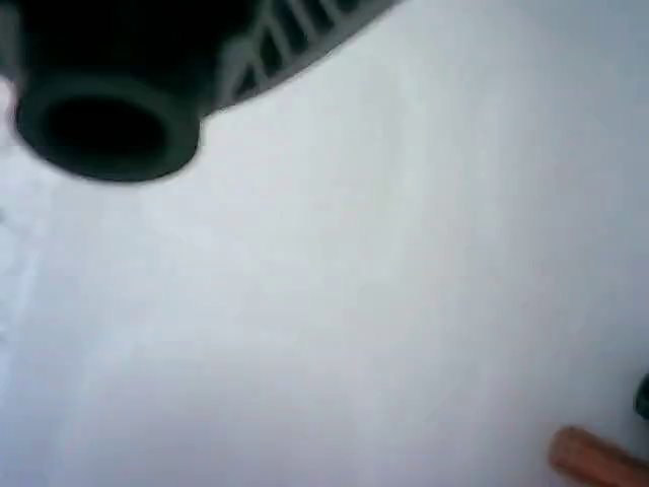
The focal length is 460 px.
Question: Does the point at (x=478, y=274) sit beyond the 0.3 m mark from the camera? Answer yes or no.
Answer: No.

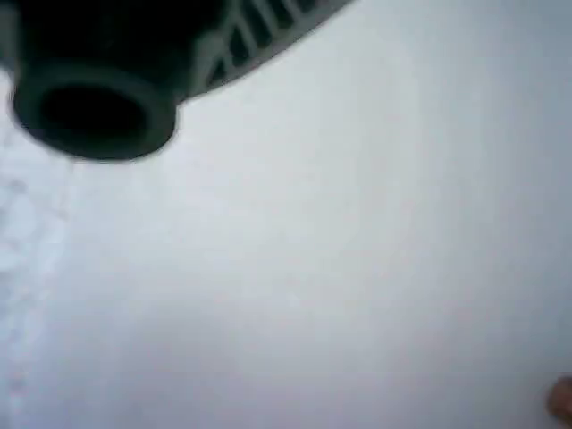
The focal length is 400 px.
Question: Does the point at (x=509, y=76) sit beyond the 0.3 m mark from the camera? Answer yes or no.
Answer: No.

